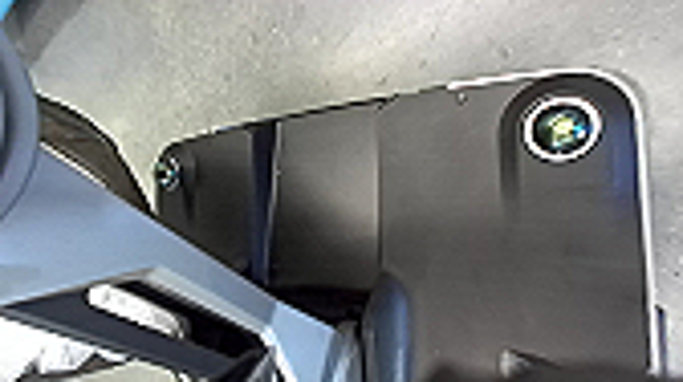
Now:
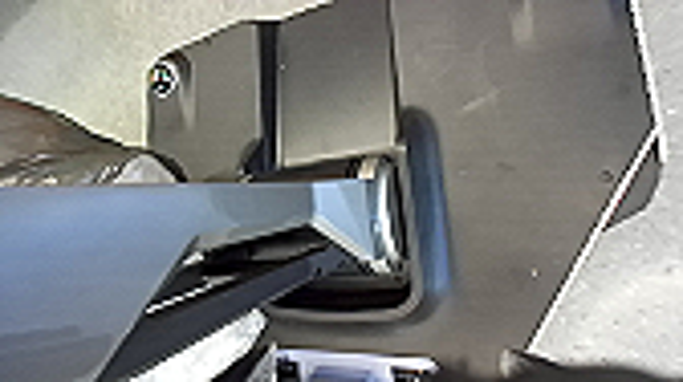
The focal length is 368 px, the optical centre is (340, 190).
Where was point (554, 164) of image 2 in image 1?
out of view
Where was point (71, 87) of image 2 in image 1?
[107, 103]
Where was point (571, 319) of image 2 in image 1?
out of view
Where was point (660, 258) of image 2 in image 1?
out of view
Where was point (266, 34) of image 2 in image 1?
[261, 140]
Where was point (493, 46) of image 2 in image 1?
[479, 238]
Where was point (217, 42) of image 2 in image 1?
[216, 140]
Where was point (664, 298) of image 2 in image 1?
out of view
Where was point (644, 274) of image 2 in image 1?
out of view
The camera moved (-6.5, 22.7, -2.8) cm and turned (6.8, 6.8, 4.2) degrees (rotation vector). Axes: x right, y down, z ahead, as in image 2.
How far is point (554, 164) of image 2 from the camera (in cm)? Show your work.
In image 1: out of view, so can't triangulate
Depth by eye ~ 34.5 cm
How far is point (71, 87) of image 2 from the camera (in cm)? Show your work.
In image 1: (107, 103)
Lens distortion: small
With the camera's turn undone = (107, 103) rotated by (-6.8, -6.8, -4.2) degrees = (41, 162)
Disparity in y = 162 - 87 = 75 px
Pixels from centre = 162 - 190 = -28 px
Depth = (focal length * move down - pixels from centre * move ahead) / disparity = (368 * 22.7 - (-28) * (-2.8)) / 75 = (8353.6 - 78.4) / 75 = 8275.2 / 75 = 110.3 cm
